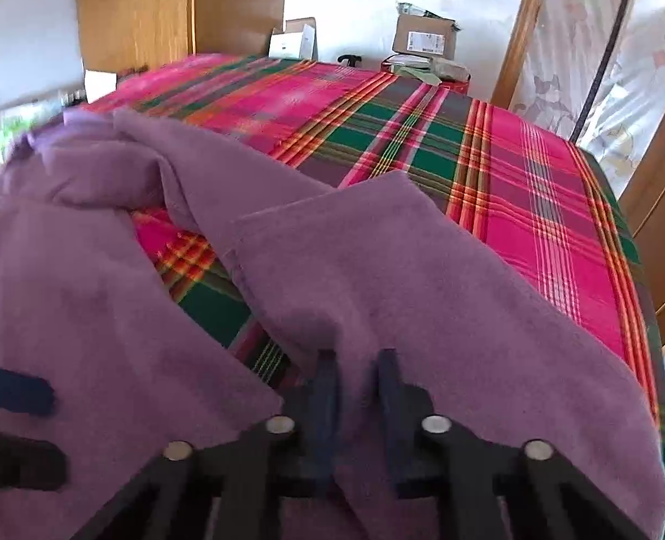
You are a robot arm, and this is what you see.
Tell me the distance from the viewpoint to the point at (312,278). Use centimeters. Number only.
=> 14.2
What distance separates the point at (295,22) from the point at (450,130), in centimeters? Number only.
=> 124.8
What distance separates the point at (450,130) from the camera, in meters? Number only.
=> 0.320
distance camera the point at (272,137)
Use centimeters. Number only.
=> 27.9
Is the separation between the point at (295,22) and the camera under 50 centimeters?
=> no
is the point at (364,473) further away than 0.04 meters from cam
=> yes
